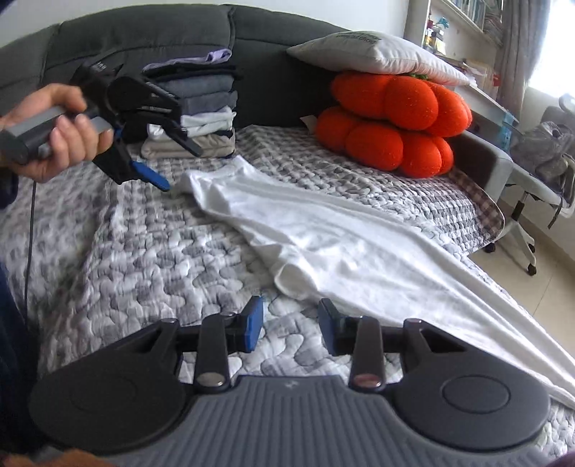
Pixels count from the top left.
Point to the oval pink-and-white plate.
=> No oval pink-and-white plate in view, so I can't say.
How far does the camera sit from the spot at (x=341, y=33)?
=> The range from the camera to the spot at (x=341, y=33) is 0.492 meters.
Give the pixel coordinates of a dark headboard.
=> (x=143, y=36)
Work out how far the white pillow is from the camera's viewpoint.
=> The camera sees the white pillow at a depth of 0.410 meters.
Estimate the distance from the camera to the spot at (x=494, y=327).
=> Relative to the camera, the spot at (x=494, y=327) sits at a depth of 0.206 meters.
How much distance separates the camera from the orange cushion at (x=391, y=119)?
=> The distance from the camera to the orange cushion at (x=391, y=119) comes out to 0.502 meters.
